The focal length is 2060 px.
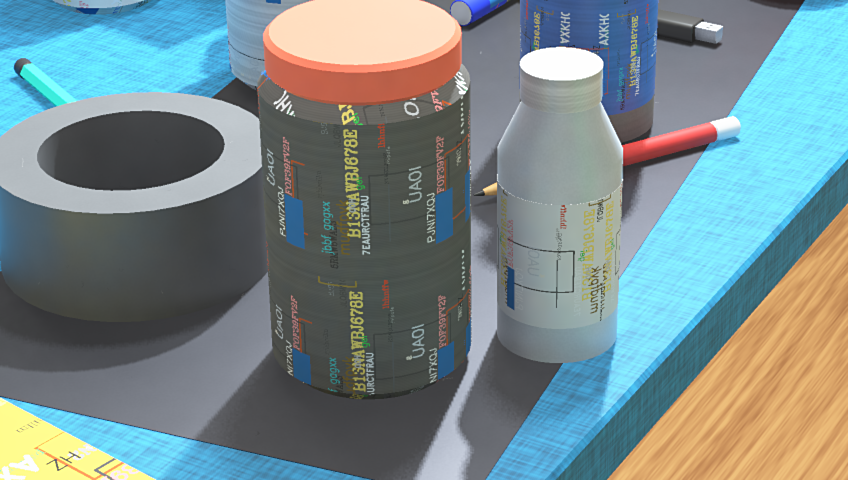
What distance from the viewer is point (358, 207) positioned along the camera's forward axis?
2.339 ft

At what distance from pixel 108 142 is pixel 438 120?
0.709ft

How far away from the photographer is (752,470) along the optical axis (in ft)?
6.300

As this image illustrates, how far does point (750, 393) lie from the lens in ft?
6.689

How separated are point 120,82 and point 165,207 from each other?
0.244 metres

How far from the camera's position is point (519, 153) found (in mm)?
747

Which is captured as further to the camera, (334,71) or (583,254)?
(583,254)

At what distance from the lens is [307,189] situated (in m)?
0.716

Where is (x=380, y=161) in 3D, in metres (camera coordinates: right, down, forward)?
(-0.015, -0.027, 0.705)

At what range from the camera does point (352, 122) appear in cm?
69.9

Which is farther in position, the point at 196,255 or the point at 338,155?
the point at 196,255

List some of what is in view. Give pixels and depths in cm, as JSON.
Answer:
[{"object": "pencil", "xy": [41, 82], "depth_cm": 100.1}, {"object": "bottle", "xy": [559, 213], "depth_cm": 74.8}]

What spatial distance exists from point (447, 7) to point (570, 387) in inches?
15.17

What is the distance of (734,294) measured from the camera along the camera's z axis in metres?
0.838

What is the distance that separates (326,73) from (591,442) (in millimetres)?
164

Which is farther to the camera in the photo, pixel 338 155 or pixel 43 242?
pixel 43 242

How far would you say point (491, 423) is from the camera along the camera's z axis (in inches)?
29.19

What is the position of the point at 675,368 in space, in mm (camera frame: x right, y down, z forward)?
(97, 50, 796)
